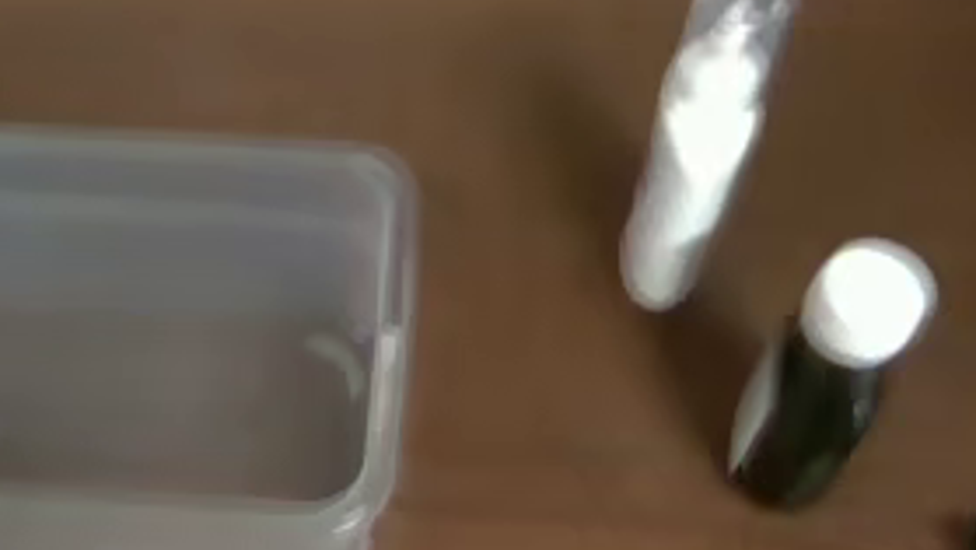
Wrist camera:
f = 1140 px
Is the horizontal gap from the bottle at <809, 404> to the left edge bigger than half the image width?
yes
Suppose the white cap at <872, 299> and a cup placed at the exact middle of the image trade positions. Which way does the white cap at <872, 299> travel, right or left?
left
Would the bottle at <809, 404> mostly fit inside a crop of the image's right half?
yes
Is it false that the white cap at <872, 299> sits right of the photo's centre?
no
